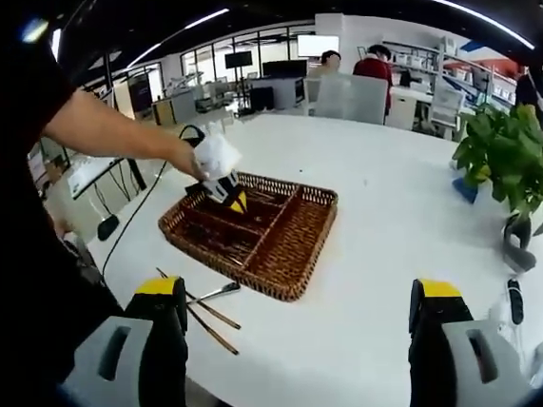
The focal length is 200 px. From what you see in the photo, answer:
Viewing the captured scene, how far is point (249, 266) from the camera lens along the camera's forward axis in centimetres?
33.0

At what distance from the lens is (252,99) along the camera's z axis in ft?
13.992

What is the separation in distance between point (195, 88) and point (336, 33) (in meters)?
3.994

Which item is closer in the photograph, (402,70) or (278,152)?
(278,152)

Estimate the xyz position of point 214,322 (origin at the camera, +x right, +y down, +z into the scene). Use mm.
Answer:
(-99, 196, 279)

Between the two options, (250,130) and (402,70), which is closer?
(250,130)

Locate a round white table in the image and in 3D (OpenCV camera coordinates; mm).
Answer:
[389, 256], at (236, 112, 348)

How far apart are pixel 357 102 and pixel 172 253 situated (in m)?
1.189

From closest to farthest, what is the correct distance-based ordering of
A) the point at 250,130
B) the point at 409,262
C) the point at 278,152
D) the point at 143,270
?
the point at 409,262 < the point at 143,270 < the point at 278,152 < the point at 250,130

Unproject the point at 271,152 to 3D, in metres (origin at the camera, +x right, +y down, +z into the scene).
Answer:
(-0.002, -0.190, 0.735)

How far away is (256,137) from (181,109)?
4.575m

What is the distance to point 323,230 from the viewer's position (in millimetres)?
371

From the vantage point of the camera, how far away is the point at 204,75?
512.0cm

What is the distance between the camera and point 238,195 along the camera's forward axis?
1.406ft

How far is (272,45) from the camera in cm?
448.4

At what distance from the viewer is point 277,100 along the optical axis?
4196 mm

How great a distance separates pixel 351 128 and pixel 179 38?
6.306m

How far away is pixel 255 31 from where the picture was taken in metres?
4.290
